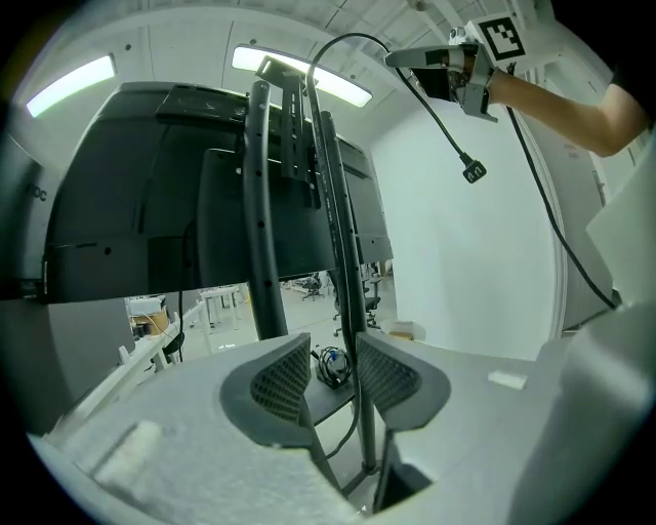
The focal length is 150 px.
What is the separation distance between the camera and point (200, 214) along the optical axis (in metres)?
0.232

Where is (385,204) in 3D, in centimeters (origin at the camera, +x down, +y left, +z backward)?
(-59.9, -59.9, -156.5)

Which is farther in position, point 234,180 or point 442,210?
point 442,210

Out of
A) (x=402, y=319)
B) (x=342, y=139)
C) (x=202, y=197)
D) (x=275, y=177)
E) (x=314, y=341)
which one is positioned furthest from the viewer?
(x=314, y=341)

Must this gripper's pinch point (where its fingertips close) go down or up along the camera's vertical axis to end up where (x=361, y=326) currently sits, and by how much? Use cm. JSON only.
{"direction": "down", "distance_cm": 10.7}

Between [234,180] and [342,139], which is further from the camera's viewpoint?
[342,139]

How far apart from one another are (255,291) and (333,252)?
213 mm

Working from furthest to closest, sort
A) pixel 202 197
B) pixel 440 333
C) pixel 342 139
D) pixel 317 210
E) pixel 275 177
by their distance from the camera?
pixel 440 333, pixel 342 139, pixel 317 210, pixel 275 177, pixel 202 197

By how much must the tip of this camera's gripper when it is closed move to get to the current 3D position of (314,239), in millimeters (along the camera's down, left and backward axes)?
(-104, 48, -268)

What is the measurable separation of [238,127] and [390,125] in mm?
1827

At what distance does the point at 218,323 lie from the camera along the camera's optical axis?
2.703 metres

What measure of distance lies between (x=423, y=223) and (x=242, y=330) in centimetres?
306.3

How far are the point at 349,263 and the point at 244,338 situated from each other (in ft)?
8.220

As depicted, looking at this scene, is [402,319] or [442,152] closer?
[442,152]

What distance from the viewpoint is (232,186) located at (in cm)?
27.2

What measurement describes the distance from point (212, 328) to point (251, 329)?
2.949 ft

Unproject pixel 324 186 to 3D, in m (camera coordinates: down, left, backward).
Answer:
(-0.197, 0.016, -0.388)

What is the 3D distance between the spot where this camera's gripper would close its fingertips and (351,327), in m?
0.268

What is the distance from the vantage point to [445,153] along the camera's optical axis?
951 mm

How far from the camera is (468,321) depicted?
3.079 ft

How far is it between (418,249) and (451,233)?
1.080 ft

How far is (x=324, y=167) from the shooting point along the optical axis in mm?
380

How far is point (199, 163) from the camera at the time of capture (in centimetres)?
23.6

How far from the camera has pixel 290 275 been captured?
32.1 centimetres

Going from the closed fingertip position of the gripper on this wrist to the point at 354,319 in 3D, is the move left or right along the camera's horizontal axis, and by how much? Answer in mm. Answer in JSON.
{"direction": "right", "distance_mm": 48}

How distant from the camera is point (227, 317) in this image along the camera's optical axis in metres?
3.108

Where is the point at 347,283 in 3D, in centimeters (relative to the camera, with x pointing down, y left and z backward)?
(5.6, -4.1, -35.7)
